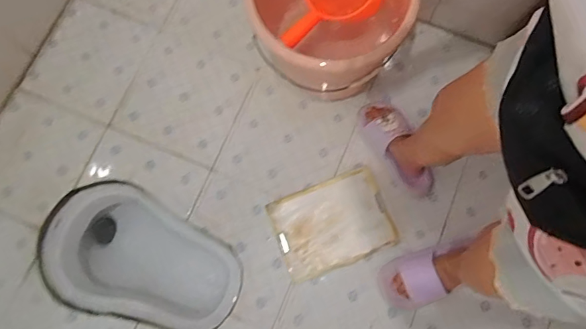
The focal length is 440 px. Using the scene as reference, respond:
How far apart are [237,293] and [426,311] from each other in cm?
46.9

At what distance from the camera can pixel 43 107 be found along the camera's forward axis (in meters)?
1.211

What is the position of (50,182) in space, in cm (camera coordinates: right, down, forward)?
(-60.9, 4.4, 117.2)

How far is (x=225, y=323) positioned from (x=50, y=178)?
0.572 metres

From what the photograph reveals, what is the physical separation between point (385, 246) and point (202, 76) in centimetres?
66.5

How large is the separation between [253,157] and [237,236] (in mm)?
207

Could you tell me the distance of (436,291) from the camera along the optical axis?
1.051m

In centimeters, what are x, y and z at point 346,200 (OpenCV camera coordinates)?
(14.0, 9.2, 113.8)

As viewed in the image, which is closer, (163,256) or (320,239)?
(320,239)

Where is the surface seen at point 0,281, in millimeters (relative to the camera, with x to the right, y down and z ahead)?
(-708, 283, 1149)

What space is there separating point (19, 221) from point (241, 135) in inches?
22.88

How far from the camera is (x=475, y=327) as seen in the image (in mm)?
1063

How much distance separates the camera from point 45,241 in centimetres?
116.6

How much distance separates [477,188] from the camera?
1089 mm

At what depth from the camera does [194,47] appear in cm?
123.1

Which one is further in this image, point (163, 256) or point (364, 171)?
point (163, 256)

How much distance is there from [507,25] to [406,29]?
1.251 feet

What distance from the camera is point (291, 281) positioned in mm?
1105

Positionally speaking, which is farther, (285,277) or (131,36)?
(131,36)

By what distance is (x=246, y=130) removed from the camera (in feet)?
3.879

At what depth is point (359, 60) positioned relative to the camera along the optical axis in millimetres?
866
